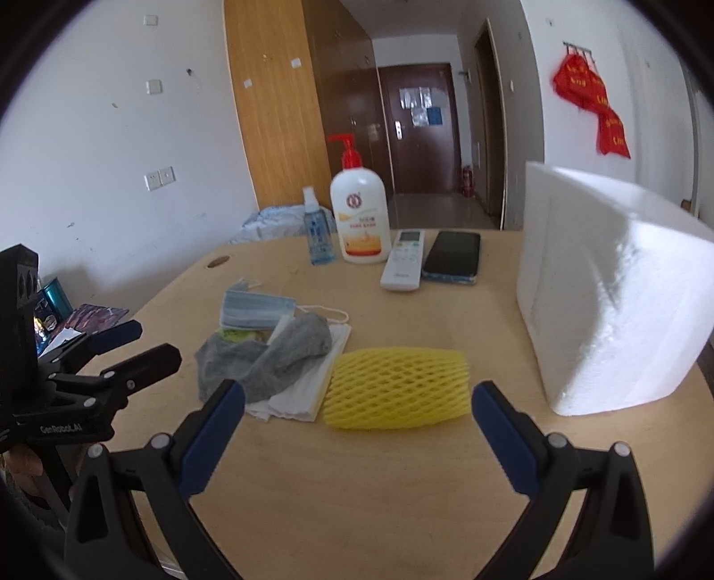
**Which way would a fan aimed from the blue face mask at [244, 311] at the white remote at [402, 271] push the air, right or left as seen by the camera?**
right

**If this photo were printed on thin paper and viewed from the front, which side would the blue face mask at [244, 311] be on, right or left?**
left

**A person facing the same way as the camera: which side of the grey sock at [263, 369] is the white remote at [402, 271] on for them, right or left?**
right

